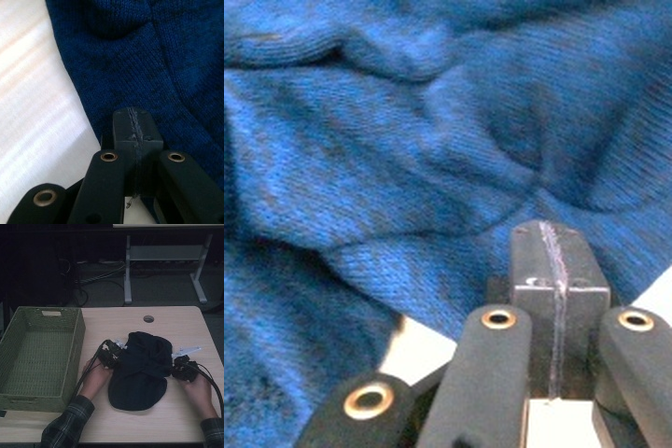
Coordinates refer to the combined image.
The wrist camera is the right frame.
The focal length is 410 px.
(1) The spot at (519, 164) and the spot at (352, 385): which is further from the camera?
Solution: spot at (519, 164)
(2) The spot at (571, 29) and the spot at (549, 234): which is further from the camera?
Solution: spot at (571, 29)
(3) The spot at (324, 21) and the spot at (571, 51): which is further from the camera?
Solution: spot at (324, 21)
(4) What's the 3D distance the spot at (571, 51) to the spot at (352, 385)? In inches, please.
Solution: 4.8
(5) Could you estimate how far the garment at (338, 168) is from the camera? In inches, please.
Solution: 5.5
